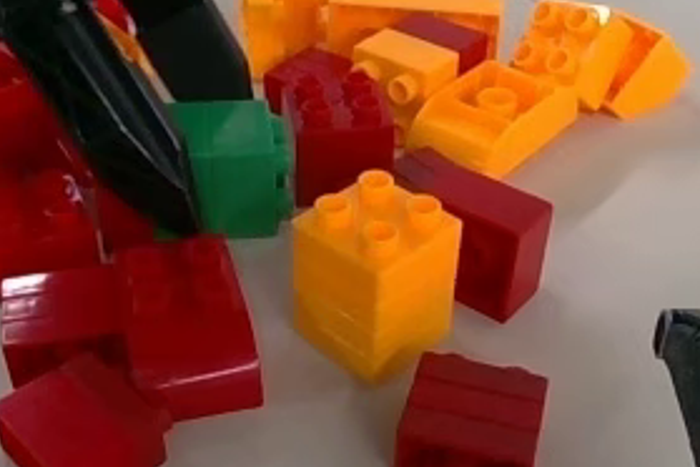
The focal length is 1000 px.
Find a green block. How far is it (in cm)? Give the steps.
Pixel: (237, 166)
Edge pixels: (223, 101), (262, 236)
Apparent size = sqrt((262 - 223)^2 + (236 - 101)^2) = 141 px
Physical size: about 4.2 cm
Depth = focal length * physical size / apparent size = 1000 * 4.2 / 141 = 29.8 cm
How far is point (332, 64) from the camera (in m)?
0.345
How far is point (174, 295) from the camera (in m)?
0.248
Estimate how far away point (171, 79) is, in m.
0.310
